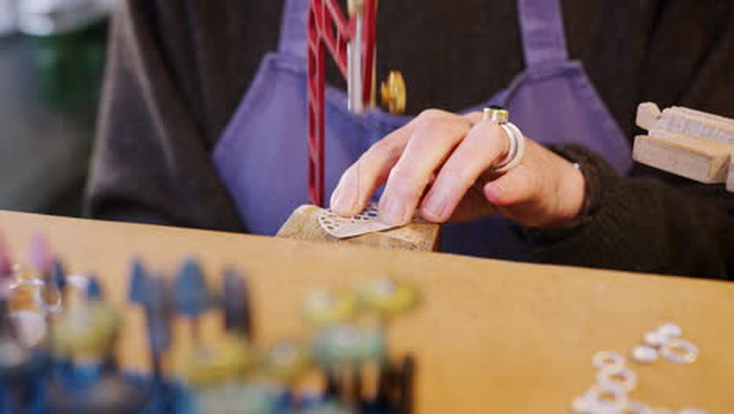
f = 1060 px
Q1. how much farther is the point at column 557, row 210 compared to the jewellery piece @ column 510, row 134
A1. 82 mm

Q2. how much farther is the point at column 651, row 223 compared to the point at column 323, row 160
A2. 90 mm

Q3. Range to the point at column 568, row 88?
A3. 523 mm

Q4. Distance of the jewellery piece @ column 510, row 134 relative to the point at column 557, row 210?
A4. 93 mm

